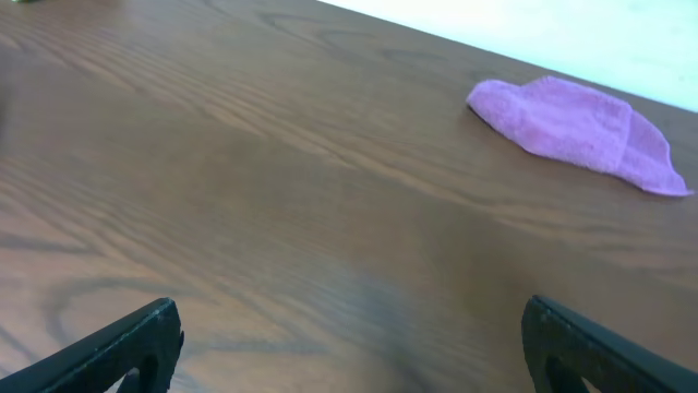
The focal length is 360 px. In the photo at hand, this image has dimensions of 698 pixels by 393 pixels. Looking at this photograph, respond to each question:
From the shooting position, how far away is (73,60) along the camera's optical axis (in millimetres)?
425

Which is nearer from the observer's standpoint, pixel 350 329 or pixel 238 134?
pixel 350 329

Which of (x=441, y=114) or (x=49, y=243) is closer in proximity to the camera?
(x=49, y=243)

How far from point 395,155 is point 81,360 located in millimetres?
354

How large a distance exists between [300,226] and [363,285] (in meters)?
0.078

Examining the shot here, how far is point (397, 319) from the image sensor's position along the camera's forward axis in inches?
10.97

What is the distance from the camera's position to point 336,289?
0.945 ft

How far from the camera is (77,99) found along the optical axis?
385 millimetres

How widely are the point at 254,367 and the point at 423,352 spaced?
0.124m

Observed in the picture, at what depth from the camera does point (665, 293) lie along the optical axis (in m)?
0.324

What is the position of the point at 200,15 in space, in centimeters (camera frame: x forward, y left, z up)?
(52.5, 21.8, 26.8)

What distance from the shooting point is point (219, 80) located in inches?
17.14

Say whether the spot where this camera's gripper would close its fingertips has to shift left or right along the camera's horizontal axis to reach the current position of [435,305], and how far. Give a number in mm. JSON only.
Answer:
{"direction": "right", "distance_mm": 74}

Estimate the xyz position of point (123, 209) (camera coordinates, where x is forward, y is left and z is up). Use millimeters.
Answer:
(309, 195, -12)

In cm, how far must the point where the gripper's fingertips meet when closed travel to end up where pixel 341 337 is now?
18.4

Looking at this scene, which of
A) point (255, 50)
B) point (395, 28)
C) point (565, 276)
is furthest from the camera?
point (395, 28)

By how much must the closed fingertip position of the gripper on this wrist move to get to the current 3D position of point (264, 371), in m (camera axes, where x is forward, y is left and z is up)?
(0.149, 0.056, -0.088)

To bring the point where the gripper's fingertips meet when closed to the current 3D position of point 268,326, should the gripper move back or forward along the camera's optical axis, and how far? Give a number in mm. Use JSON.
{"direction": "forward", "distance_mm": 169}

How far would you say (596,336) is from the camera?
0.070 metres

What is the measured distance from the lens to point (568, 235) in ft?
1.156

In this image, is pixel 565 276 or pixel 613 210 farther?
pixel 613 210

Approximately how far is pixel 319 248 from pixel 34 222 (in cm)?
23.8

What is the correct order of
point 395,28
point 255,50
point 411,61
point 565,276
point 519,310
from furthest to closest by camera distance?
point 395,28, point 411,61, point 255,50, point 565,276, point 519,310

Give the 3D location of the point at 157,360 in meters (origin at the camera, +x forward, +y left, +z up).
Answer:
(0.085, 0.046, -0.040)

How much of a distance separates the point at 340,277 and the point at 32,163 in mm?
307

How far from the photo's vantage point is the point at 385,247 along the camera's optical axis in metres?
0.318

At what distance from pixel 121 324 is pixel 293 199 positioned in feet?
0.866
